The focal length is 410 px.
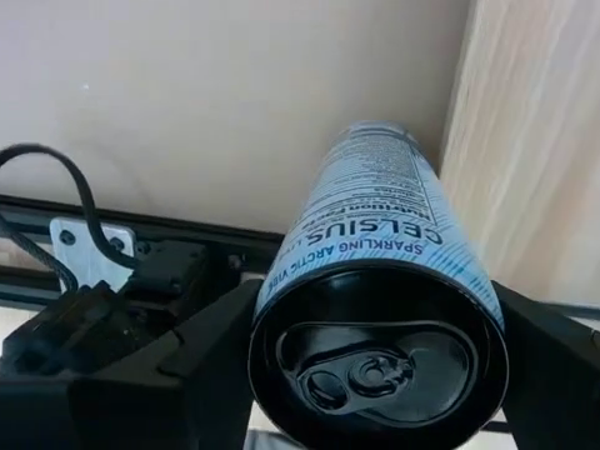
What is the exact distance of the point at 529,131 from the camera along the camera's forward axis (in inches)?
6.91

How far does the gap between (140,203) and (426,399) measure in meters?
0.209

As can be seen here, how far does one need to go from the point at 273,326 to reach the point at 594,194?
0.602 ft

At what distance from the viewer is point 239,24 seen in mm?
206

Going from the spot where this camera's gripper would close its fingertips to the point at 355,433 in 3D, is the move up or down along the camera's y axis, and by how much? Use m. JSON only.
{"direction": "down", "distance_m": 0.024}

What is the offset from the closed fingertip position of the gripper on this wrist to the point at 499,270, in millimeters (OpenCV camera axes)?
(85, 3, 94)

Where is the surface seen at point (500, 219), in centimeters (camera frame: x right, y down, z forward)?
(9.9, -0.3, 19.2)

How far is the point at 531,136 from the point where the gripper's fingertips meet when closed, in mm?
126

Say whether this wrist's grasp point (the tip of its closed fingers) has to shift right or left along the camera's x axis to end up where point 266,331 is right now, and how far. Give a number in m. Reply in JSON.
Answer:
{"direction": "left", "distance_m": 0.025}

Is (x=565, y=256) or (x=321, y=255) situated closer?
(x=321, y=255)

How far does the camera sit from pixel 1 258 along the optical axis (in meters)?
0.277

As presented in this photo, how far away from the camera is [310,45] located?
0.207 m

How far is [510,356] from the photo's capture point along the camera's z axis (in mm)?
80

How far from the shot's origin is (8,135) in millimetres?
236

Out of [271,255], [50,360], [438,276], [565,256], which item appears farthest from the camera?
[271,255]

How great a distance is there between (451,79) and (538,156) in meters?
0.061

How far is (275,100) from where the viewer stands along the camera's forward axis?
0.218 m

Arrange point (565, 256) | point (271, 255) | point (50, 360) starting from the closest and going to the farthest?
point (50, 360) < point (565, 256) < point (271, 255)

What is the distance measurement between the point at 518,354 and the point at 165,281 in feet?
0.597

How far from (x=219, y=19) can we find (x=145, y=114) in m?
0.064

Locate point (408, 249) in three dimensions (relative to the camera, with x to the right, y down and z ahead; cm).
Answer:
(2.1, 0.5, 7.7)

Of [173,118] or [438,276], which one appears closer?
[438,276]

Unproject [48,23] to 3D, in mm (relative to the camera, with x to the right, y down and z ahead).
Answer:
(-126, -102, 214)

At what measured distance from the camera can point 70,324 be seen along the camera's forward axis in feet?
0.590

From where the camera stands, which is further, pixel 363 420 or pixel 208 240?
pixel 208 240

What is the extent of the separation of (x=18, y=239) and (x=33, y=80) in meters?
0.088

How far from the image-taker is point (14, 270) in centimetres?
27.8
